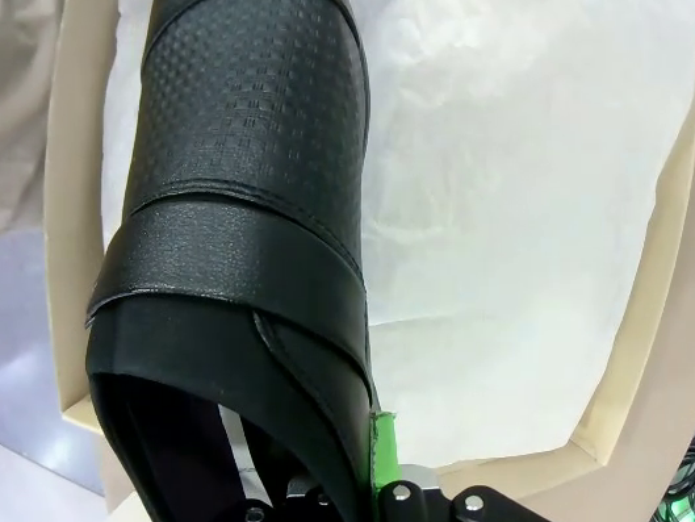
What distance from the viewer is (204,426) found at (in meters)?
0.11

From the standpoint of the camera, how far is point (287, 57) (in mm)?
103

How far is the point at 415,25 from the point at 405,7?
0.01 m

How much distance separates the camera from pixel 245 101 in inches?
3.87

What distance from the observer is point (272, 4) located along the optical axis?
10.3 cm

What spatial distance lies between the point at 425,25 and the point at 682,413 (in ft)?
1.06

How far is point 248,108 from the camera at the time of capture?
0.321 ft

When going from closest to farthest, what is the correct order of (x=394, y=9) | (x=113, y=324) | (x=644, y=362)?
(x=113, y=324), (x=394, y=9), (x=644, y=362)

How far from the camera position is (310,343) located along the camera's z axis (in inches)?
3.50

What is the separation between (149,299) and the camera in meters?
0.08

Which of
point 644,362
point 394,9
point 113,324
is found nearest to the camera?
point 113,324

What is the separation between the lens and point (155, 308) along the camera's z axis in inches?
3.18

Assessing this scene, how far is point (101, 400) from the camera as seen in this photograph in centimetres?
9.3

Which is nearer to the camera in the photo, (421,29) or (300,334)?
(300,334)

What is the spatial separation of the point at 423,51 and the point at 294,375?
0.556 ft

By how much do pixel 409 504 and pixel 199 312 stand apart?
5.8cm

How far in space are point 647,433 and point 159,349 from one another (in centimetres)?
36.3

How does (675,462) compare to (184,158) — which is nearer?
(184,158)

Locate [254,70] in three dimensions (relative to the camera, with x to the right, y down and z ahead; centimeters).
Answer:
(-2.1, -4.3, 10.0)

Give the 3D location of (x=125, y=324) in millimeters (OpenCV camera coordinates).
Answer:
(-40, 11, 80)

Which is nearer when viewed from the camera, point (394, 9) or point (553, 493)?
point (394, 9)

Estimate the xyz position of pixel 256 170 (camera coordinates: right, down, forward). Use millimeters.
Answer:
(-18, -18, 95)

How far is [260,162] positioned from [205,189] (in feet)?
0.04
